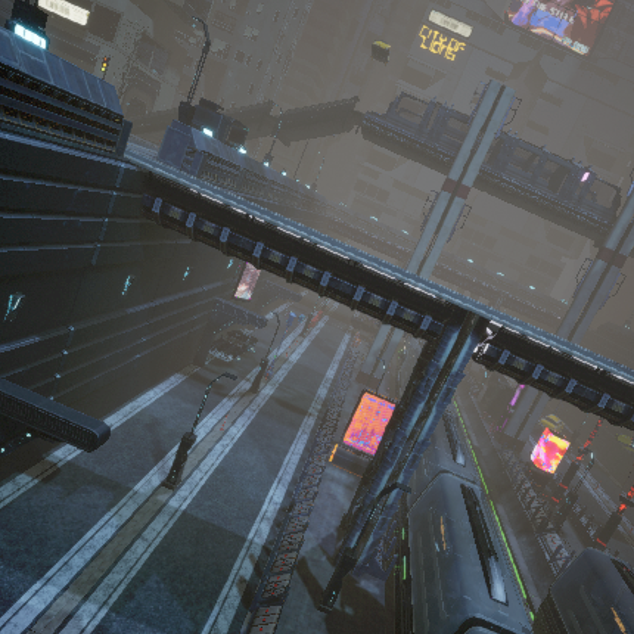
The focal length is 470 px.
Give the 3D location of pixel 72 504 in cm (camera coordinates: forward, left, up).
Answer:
(1792, 872, -682)

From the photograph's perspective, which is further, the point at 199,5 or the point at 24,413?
the point at 199,5

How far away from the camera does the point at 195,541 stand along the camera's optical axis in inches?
717

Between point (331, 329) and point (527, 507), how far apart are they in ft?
102

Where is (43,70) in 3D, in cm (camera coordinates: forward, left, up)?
(1260, 678, 619)

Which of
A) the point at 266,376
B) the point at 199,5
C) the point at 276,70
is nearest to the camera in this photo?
the point at 266,376

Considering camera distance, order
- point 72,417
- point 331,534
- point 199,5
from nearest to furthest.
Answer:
point 72,417 → point 331,534 → point 199,5

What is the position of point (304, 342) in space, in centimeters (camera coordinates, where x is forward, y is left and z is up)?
(4754, 105, -262)

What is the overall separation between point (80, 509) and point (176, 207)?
1148cm

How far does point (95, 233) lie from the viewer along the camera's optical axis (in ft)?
53.5

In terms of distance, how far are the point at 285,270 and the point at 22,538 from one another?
480 inches

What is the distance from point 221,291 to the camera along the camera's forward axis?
32.4m

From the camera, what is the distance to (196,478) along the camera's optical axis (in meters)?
21.8

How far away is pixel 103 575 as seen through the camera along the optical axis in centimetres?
1565

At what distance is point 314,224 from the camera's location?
186ft

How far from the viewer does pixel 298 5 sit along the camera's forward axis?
210ft

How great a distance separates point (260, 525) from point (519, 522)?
1912cm

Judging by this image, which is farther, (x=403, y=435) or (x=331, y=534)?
(x=331, y=534)

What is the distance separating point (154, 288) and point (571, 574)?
22.5 meters

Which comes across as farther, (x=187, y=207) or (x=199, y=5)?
(x=199, y=5)

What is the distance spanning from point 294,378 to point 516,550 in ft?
64.0

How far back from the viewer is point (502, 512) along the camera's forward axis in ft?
98.6

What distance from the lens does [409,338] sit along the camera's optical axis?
49785 mm
